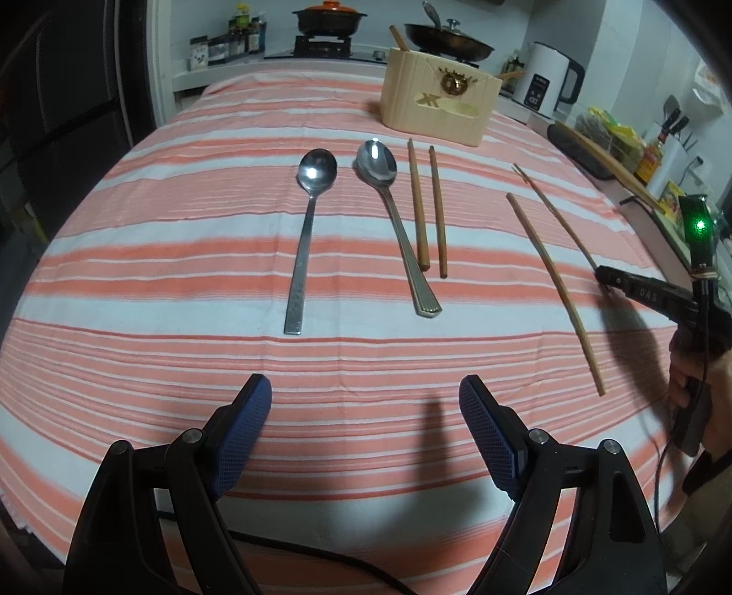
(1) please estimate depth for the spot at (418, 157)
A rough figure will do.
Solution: About 296 mm.
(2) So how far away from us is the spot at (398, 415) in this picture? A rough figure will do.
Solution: The depth is 127 mm.
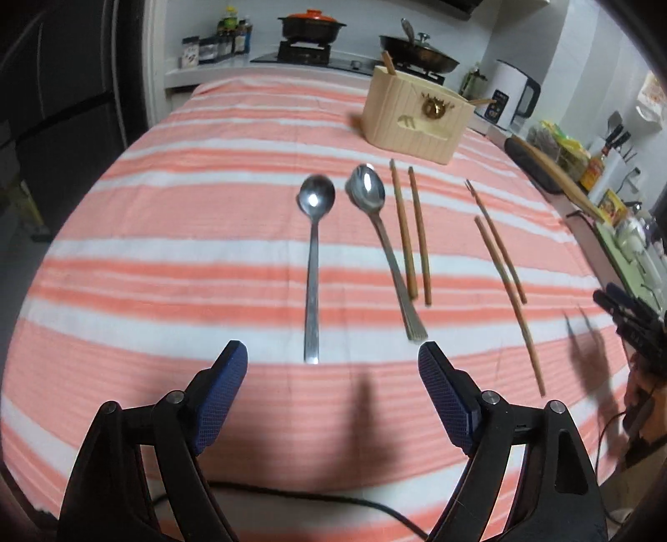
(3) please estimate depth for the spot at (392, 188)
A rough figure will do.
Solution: About 295 mm.
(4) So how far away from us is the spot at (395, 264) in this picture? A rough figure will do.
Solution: The depth is 219 mm.
